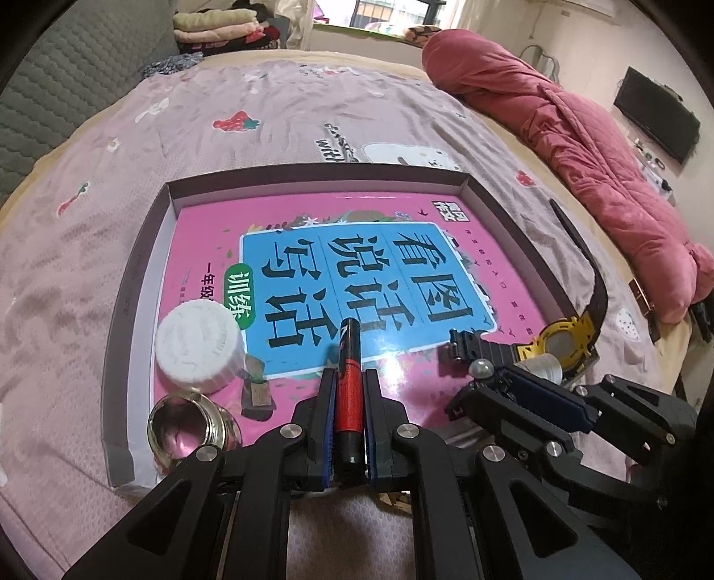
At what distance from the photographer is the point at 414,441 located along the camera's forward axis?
74mm

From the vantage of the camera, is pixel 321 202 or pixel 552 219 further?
pixel 552 219

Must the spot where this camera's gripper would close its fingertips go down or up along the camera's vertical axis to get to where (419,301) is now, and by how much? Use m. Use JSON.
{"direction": "up", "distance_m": 0.038}

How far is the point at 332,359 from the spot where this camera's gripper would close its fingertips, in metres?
0.022

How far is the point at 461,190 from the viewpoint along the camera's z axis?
27.0 centimetres

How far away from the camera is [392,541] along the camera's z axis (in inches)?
4.14

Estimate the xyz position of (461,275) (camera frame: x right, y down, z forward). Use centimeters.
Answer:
(8.5, -2.4, 20.3)

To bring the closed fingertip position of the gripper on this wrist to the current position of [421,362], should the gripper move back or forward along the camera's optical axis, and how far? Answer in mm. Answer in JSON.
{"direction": "forward", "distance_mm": 25}

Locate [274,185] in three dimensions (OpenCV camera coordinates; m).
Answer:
(-0.068, -0.104, 0.217)

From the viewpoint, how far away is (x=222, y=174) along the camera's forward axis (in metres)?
0.194

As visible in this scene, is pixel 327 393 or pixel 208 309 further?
pixel 208 309

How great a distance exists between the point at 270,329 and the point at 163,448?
90 mm

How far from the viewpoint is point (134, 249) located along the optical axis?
0.134 meters

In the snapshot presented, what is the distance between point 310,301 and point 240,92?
19.63 inches

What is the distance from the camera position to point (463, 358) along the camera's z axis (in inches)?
5.74

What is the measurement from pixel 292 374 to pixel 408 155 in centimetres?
32.9

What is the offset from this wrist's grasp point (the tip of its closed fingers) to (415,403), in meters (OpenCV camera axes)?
(0.035, 0.019, 0.011)

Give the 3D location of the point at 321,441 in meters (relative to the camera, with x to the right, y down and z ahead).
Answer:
(-0.010, 0.041, 0.076)

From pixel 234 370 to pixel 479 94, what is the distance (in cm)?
107.1

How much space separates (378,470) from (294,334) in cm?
9.9

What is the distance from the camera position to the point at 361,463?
0.288ft

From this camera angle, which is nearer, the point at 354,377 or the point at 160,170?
the point at 354,377

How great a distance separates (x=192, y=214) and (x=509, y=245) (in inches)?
11.19

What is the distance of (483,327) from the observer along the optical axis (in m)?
0.178

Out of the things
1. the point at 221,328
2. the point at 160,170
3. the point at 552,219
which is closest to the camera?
the point at 221,328

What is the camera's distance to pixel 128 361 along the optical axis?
111 mm

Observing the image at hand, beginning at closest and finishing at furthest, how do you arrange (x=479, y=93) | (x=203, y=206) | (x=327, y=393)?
1. (x=327, y=393)
2. (x=203, y=206)
3. (x=479, y=93)
